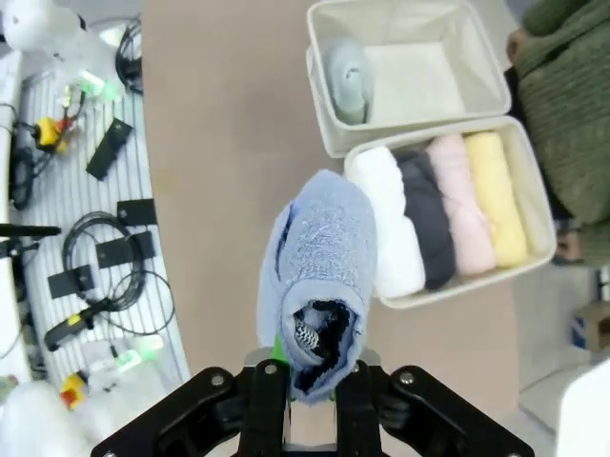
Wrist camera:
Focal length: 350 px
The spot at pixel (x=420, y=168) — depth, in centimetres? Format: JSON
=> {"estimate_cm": 48.1}
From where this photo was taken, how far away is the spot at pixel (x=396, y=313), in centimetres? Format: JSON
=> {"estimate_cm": 55.6}
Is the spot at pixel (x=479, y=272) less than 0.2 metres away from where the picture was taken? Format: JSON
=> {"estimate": false}
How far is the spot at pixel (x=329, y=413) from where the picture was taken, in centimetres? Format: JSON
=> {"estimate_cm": 55.4}
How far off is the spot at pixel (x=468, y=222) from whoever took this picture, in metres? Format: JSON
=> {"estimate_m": 0.473}
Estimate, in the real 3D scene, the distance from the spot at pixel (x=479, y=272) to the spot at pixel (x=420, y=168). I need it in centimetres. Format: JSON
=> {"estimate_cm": 18.0}
